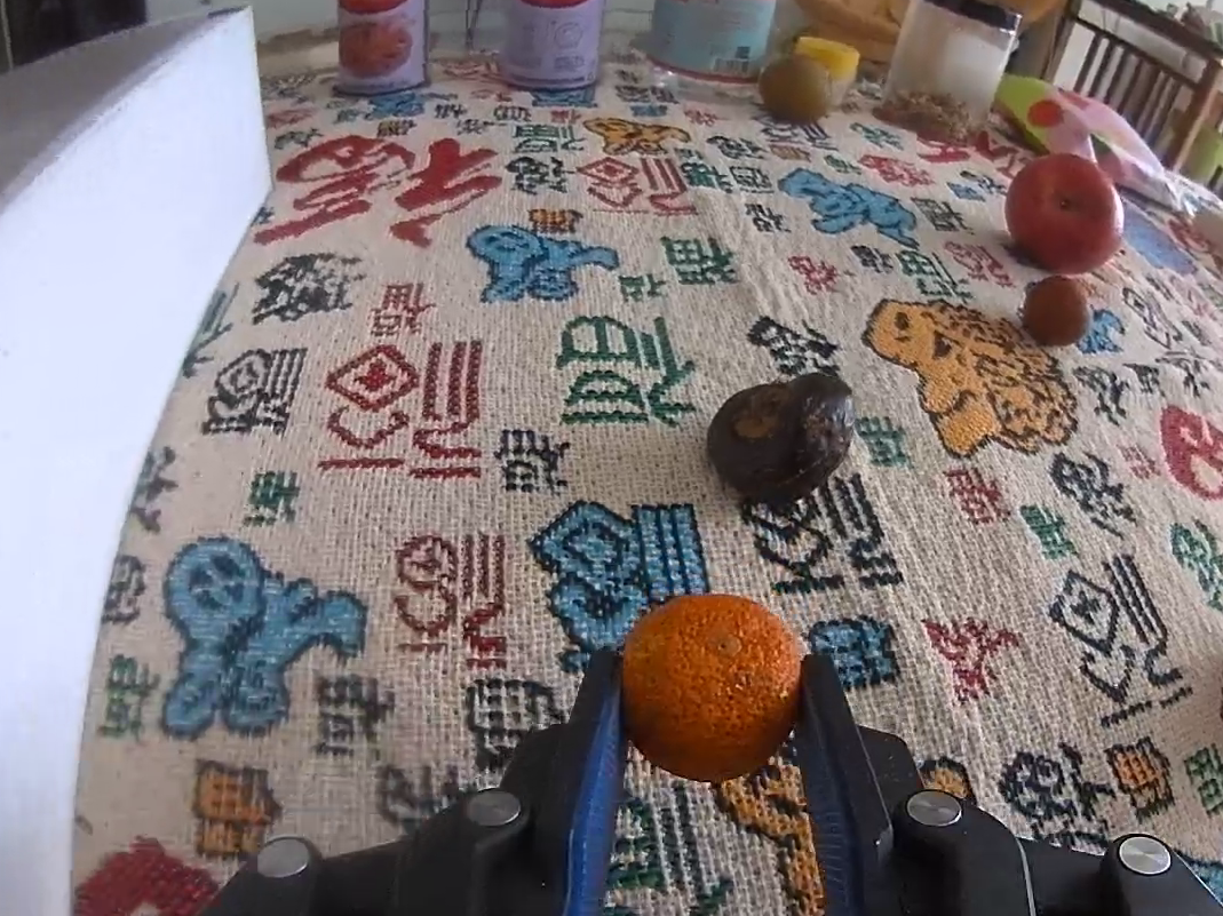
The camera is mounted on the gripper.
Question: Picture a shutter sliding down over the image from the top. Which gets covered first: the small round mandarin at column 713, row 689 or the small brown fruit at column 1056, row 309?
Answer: the small brown fruit

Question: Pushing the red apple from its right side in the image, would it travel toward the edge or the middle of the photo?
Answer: the middle

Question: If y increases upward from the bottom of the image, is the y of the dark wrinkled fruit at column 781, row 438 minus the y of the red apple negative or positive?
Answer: negative

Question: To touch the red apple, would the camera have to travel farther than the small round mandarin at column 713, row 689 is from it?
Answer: yes

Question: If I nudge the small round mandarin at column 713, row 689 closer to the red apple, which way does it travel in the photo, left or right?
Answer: right

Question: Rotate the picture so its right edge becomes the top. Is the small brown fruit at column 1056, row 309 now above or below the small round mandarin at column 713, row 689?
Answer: above

